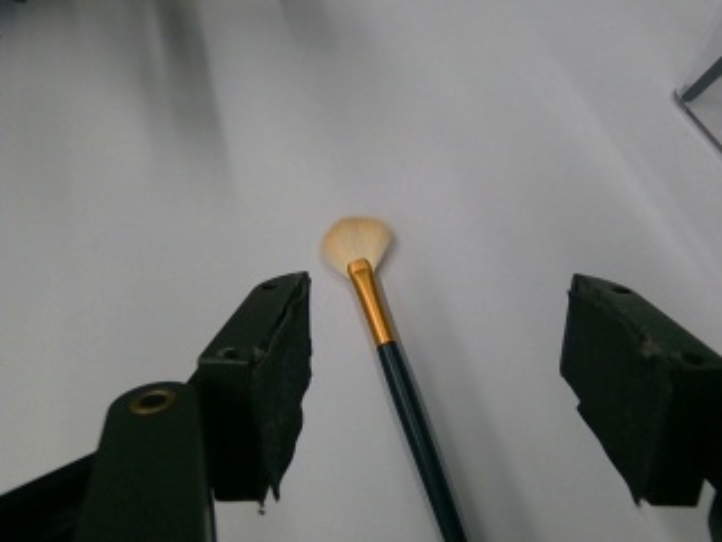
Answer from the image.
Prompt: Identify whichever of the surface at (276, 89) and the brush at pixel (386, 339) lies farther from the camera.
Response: The surface at (276, 89) is the more distant one.

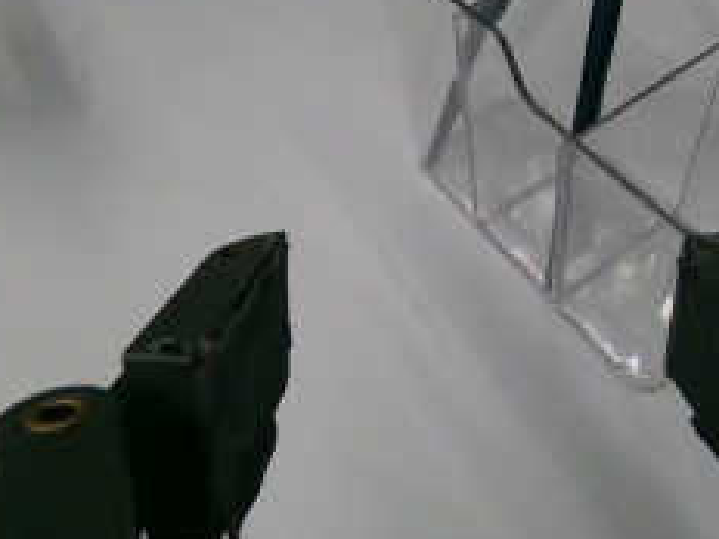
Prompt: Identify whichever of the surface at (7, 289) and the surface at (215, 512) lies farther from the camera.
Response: The surface at (7, 289) is the more distant one.

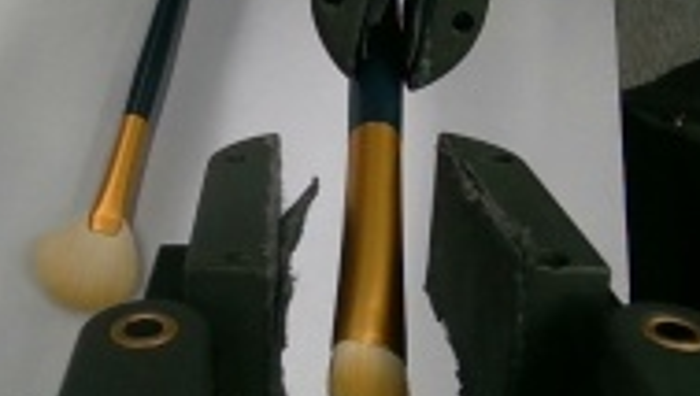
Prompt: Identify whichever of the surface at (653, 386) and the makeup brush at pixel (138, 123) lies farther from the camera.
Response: The makeup brush at pixel (138, 123) is the more distant one.

